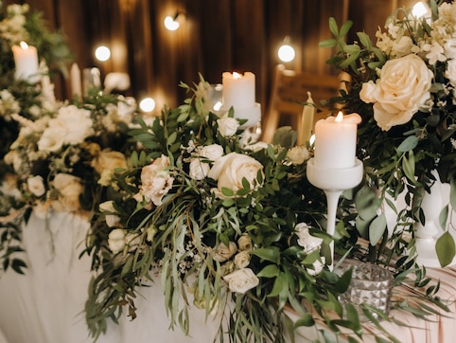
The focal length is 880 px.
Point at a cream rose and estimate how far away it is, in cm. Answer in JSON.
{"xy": [398, 91], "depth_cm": 144.3}
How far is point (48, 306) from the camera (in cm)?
234.9
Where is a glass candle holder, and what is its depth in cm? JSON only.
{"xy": [368, 287], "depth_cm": 149.0}
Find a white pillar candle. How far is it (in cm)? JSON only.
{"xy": [336, 141], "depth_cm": 145.7}
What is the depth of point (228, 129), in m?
1.648
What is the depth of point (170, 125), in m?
1.706
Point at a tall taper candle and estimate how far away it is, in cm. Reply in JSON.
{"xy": [306, 121], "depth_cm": 198.5}
